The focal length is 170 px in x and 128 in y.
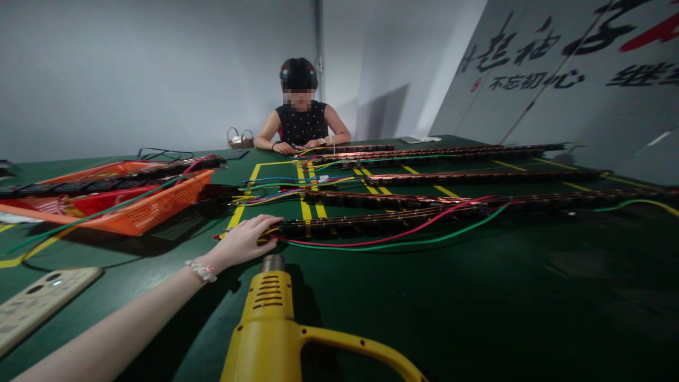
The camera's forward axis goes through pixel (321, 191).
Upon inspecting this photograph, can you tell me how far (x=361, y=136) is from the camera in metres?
2.577

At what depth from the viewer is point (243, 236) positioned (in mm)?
303

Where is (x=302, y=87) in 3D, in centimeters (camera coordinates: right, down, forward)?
(-9.9, -72.8, 89.5)

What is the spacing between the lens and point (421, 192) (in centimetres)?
51.4

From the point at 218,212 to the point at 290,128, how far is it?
899 mm

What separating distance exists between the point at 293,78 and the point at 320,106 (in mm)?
247

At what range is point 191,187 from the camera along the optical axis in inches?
17.93

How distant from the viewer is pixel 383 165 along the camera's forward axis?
26.80 inches

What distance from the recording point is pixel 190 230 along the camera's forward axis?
1.257 feet

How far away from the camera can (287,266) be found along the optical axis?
0.949ft

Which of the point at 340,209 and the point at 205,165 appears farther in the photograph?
the point at 205,165

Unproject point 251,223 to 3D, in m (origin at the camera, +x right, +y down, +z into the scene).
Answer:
(-0.136, 0.083, 0.330)

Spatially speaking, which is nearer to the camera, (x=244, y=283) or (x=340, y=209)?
(x=244, y=283)

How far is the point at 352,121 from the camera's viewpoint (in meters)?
2.339

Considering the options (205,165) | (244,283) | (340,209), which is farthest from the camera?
(205,165)

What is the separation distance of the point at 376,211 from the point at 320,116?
0.926 meters

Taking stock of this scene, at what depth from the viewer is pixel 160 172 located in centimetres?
49.0

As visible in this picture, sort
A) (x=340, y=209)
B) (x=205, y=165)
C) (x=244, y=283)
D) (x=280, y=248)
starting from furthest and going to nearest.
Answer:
(x=205, y=165), (x=340, y=209), (x=280, y=248), (x=244, y=283)

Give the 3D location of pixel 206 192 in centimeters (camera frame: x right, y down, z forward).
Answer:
(-37.4, 0.4, 55.5)

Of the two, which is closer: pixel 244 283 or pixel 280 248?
pixel 244 283

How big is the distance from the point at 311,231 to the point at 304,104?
1017mm

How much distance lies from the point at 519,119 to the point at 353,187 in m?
1.076

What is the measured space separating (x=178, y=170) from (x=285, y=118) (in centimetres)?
78.0
